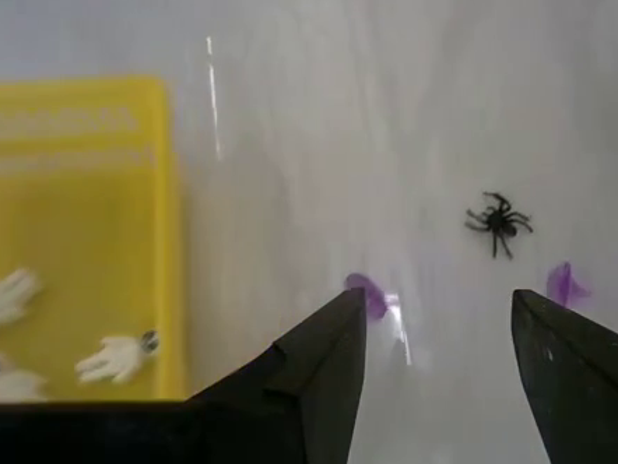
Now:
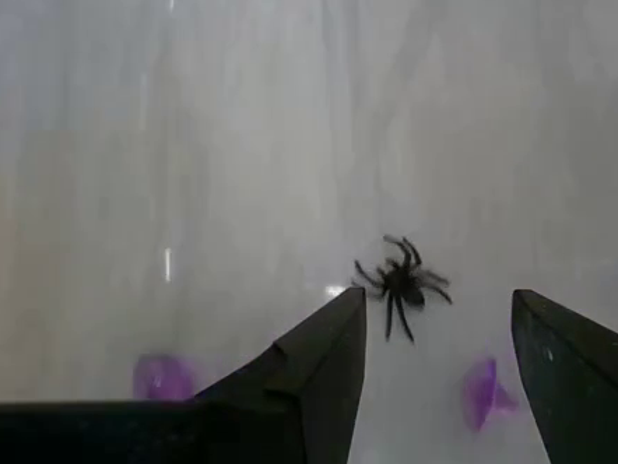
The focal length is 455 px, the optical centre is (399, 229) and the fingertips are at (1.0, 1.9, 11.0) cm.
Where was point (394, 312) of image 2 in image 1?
[497, 240]
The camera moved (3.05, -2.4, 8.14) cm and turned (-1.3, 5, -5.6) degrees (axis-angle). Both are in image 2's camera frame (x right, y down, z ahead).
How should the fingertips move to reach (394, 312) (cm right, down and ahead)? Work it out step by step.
Same point in image 1: (497, 240)
Lens distortion: small
With the camera's turn undone = (497, 240) rotated by (1.3, -5, 5.6) degrees = (455, 237)
Shift in y = 237 - 312 = -75 px
Pixels from centre = 237 - 229 = 8 px
Depth = (focal length × move down - pixels from centre × move ahead) / shift = (455 × (-2.4) - 8 × 8.14) / (-75) = (-1092 - 65.12) / (-75) = -1157.12 / (-75) = 15.4 cm
Right of the camera = (x - centre x) × depth / focal length = (394 - 399) × 15.4 / 455 = -0.2 cm
Down from the camera = (y - centre y) × depth / focal length = (312 - 229) × 15.4 / 455 = 2.8 cm
From the fingertips = (right, down, depth) - fingertips = (-0.2, 2.8, 15.4) - (1.0, 1.9, 11.0) = (-1.2, 0.9, 4.4) cm
Between the fingers? no
